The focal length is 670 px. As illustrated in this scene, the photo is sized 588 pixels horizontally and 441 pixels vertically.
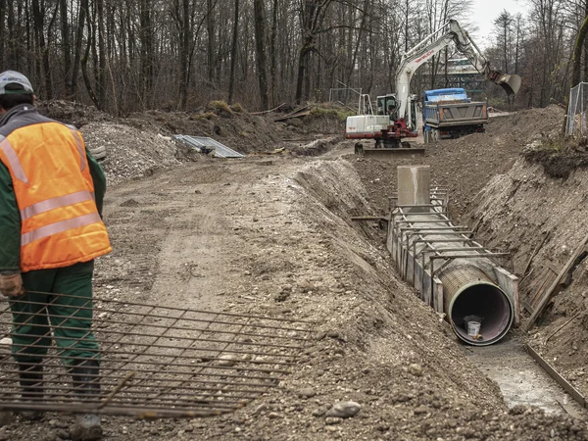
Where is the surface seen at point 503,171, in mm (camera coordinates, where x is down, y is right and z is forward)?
(-1247, 5372, 17460)

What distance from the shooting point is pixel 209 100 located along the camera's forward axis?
3661 centimetres

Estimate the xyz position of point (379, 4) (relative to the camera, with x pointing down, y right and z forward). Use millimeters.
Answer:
(-13843, 5485, 43315)

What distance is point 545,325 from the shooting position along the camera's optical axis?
10165mm

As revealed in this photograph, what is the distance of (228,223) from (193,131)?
1515cm

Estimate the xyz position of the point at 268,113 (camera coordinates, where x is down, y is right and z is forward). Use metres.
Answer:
(-5.56, -1.35, 34.88)

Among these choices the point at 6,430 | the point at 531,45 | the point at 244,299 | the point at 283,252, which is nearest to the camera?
the point at 6,430

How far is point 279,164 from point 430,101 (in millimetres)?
18030

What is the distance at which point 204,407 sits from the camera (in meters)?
3.85

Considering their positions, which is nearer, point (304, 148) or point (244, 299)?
point (244, 299)

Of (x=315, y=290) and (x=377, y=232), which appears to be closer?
(x=315, y=290)

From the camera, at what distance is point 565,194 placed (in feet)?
41.0

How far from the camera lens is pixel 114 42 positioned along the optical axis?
3013 cm

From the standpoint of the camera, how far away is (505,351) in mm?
9983

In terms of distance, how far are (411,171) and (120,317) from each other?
11584mm

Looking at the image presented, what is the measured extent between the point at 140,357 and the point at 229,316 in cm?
78

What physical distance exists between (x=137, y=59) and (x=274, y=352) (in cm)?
2865

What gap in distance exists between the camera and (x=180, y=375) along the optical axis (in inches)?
176

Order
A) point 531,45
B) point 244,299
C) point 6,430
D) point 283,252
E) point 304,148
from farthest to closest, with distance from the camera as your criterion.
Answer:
point 531,45 > point 304,148 > point 283,252 > point 244,299 > point 6,430

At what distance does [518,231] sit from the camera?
13.3m

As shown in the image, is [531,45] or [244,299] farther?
[531,45]

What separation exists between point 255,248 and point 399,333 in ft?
7.95

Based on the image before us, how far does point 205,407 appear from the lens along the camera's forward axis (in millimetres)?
3857
